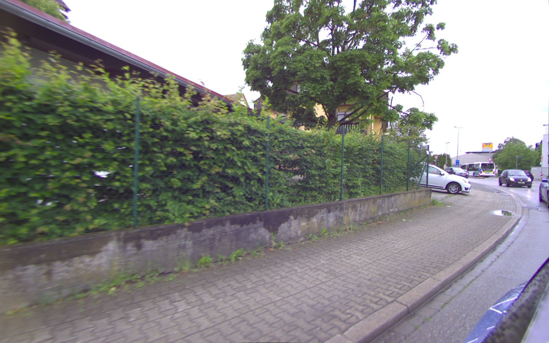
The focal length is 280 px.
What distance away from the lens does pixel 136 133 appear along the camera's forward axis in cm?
346

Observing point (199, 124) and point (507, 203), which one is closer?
point (199, 124)

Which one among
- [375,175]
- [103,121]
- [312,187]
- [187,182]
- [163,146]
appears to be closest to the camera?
[103,121]

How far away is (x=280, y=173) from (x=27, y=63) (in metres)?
3.99

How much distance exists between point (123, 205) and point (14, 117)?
143cm

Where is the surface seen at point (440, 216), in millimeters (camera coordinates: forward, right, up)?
(8385, 5015, -1366)

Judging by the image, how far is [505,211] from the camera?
397 inches

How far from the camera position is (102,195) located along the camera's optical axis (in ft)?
12.6

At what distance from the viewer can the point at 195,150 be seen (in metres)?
4.27

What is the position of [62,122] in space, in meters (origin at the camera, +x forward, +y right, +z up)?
(3.16, -2.32, 0.49)

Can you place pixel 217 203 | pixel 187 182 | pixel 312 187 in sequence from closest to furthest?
pixel 187 182
pixel 217 203
pixel 312 187

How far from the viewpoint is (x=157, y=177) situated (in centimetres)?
421

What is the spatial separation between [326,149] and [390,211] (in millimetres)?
2906

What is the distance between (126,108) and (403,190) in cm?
899

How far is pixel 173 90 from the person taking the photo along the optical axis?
4.21 meters

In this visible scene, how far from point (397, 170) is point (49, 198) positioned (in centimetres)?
941

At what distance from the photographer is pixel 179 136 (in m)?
4.13

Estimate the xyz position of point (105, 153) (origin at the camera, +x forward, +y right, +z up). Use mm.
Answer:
(3486, -2028, 173)

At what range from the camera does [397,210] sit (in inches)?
321

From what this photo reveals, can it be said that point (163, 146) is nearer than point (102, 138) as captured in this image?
No

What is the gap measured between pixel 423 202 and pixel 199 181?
832 cm

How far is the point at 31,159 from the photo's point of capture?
3063mm

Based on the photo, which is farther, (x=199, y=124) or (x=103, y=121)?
(x=199, y=124)
